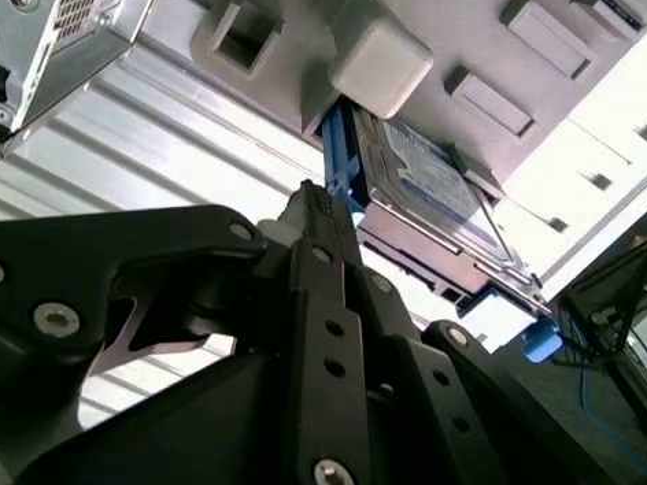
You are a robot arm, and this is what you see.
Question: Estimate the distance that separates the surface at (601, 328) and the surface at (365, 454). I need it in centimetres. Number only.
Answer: 152.4

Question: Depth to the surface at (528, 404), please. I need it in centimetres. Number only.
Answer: 10.8

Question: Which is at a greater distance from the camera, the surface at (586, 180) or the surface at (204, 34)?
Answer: surface at (586, 180)

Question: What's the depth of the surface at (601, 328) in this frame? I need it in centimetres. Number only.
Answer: 141.5

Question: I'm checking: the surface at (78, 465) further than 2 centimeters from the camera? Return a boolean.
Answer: True

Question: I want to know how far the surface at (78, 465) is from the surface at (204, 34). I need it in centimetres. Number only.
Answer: 30.2

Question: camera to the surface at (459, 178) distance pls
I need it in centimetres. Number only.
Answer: 31.8

